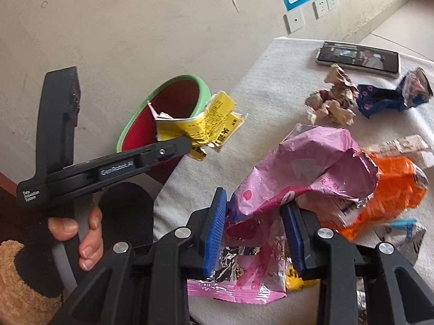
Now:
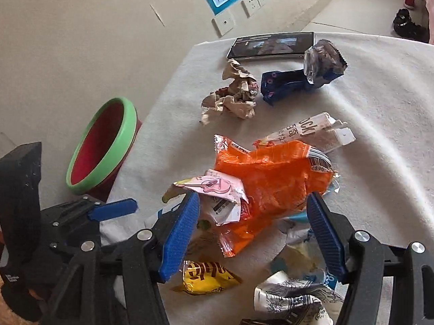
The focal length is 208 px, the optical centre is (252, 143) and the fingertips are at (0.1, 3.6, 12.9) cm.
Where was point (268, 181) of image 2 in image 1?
[377, 189]
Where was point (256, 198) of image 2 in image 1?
[367, 204]
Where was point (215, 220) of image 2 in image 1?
[343, 221]
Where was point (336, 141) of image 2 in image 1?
[423, 162]
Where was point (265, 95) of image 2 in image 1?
[361, 106]
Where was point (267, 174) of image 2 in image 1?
[378, 183]
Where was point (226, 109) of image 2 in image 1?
[329, 112]
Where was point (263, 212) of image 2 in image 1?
[369, 217]
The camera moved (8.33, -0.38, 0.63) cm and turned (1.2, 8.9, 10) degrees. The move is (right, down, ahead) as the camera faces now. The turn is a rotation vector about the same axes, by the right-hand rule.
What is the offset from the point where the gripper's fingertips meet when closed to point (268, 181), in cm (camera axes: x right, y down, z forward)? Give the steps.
Same point in image 1: (377, 189)
Lens distortion: too large to triangulate
Depth: about 16.9 cm
Right of the camera = (x - centre x) * depth / focal length = (268 - 252) * 16.9 / 208 = 1.3 cm
Down from the camera = (y - centre y) * depth / focal length = (181 - 143) * 16.9 / 208 = 3.1 cm
From the fingertips = (right, down, depth) - fingertips = (1.3, 3.1, 16.9) - (0.1, 3.6, 12.9) = (1.2, -0.5, 4.0) cm
Would the fingertips close on that exact spot? no
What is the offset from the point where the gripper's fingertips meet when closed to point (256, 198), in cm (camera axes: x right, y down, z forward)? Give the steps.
Same point in image 1: (367, 204)
Lens distortion: too large to triangulate
Depth: about 16.8 cm
Right of the camera: about 0.3 cm
Down from the camera: about 4.6 cm
From the fingertips = (right, down, depth) - fingertips = (0.3, 4.6, 16.8) - (0.1, 3.6, 12.9) = (0.2, 1.0, 3.9) cm
Would the fingertips close on that exact spot? no
